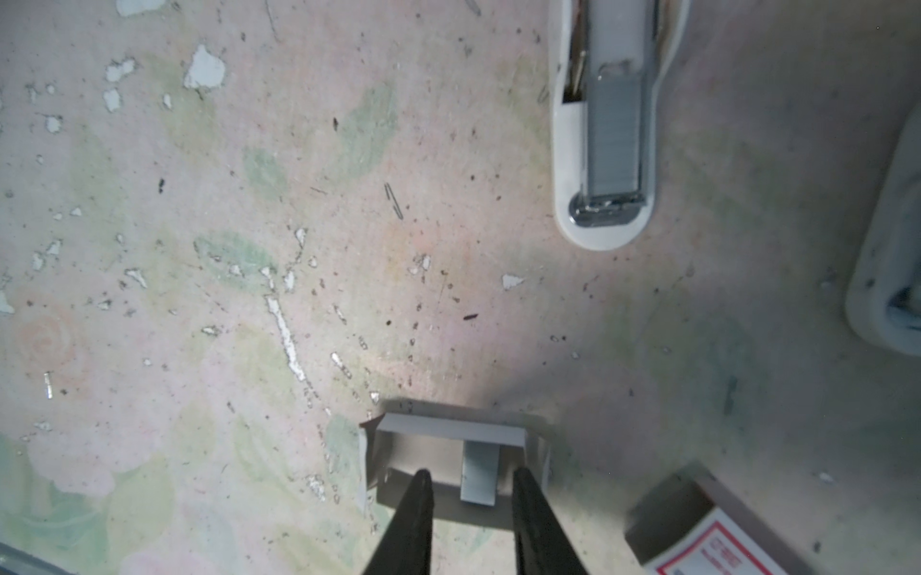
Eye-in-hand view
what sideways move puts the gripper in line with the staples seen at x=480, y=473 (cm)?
Right: 0.5 cm
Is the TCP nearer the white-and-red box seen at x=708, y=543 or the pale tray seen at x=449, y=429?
The pale tray
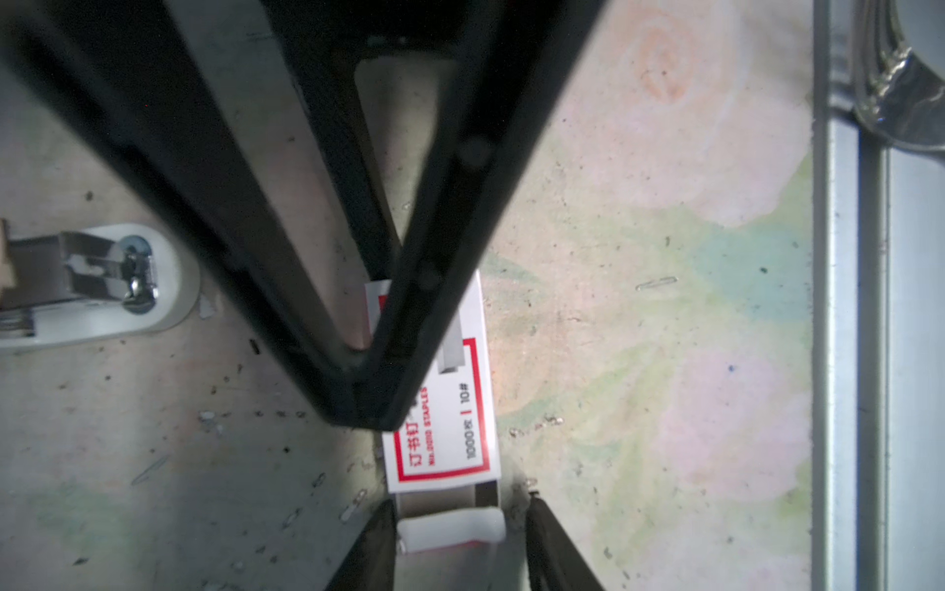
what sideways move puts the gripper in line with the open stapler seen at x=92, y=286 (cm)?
Left: 8.4 cm
